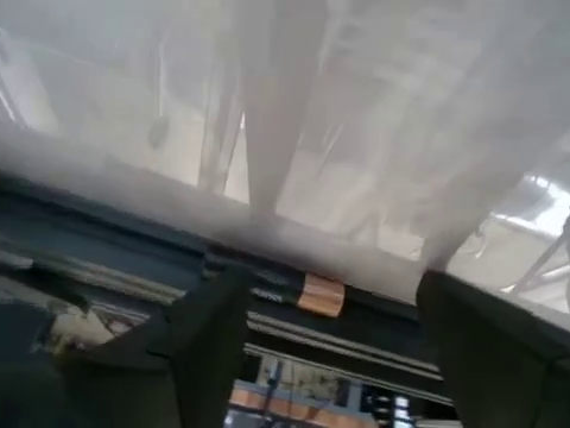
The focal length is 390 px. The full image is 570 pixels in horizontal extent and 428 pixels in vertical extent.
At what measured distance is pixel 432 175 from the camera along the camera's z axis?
0.07 m

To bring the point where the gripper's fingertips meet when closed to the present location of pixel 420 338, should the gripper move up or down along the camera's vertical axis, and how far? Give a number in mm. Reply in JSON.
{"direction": "down", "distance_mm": 20}

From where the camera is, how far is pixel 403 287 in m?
0.12

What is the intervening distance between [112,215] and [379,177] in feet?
0.25

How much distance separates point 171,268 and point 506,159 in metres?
0.09

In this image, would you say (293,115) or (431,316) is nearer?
(293,115)

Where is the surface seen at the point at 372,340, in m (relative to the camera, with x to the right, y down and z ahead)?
(0.027, 0.040, 0.119)

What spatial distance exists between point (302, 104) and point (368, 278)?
7.1cm

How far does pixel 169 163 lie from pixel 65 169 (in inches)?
1.31

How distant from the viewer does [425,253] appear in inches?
3.79

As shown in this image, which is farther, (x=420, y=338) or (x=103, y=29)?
(x=420, y=338)

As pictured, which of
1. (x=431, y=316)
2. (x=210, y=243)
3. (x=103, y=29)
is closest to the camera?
(x=103, y=29)

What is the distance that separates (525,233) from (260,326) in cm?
8.1

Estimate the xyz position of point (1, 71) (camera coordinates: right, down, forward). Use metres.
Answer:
(-0.052, -0.026, 0.073)

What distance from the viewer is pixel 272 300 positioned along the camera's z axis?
4.47 inches

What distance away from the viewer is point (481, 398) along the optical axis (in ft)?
0.24

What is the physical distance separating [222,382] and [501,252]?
6.9 cm

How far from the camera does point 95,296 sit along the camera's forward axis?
14.1cm

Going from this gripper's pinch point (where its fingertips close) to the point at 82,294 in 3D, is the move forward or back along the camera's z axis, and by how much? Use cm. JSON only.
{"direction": "forward", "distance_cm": 3.2}

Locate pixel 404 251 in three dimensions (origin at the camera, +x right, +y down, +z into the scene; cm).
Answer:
(3.1, 1.0, 9.8)

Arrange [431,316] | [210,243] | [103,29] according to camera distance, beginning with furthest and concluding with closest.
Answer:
[210,243] > [431,316] > [103,29]

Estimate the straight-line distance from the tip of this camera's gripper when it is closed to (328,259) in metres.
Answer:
0.008

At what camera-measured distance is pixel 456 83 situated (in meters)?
0.05

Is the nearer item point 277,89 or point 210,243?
point 277,89

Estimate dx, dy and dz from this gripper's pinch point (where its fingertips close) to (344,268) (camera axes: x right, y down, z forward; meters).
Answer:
(0.004, -0.004, 0.007)

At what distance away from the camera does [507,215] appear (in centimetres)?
7.5

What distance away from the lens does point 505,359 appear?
0.215 ft
